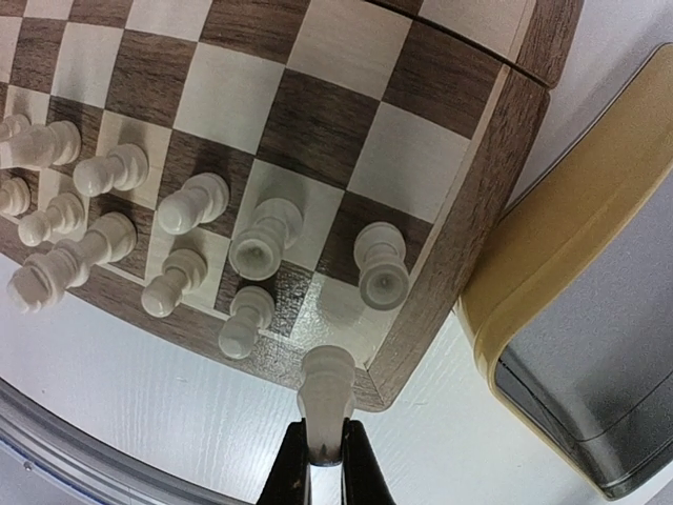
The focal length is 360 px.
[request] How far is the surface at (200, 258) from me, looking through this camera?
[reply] approximately 12.3 cm
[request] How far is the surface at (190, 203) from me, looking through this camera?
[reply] approximately 9.3 cm
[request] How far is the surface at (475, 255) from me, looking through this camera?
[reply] approximately 11.7 cm
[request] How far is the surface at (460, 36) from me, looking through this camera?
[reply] approximately 9.2 cm
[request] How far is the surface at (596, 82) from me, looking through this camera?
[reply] approximately 11.2 cm
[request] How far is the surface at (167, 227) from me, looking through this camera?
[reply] approximately 9.2 cm
